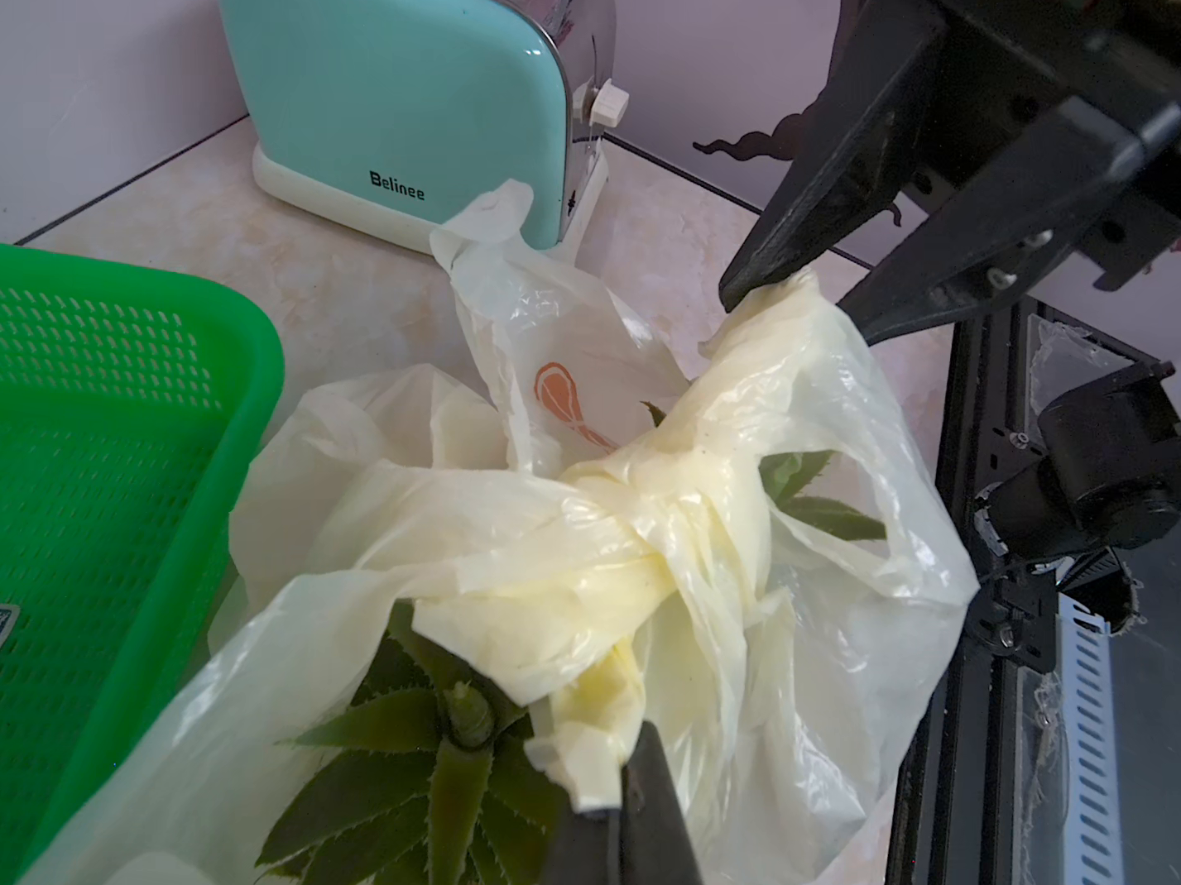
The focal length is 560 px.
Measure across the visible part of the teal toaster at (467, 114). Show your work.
Real size ~ 28.1 cm
Edge pixels: (251, 114), (621, 114)
Size in pixels = 621 - 251 = 370 px
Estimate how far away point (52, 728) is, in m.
0.270
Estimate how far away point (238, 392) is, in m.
0.334
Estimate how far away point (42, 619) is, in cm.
29.1
